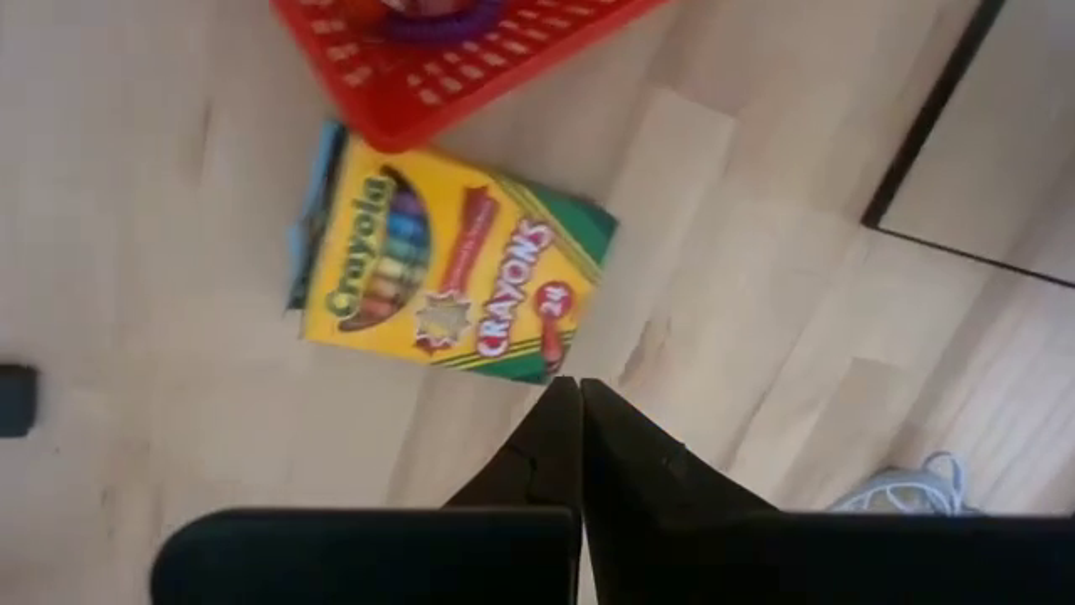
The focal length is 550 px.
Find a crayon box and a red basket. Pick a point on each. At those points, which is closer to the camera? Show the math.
Crayon box: at (449, 254), depth: about 19.1 cm
Red basket: at (409, 89), depth: about 15.2 cm
Comparison: 15.2 < 19.1
Closer: red basket
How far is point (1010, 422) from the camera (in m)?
0.371
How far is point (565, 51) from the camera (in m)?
0.151
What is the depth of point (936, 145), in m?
0.260
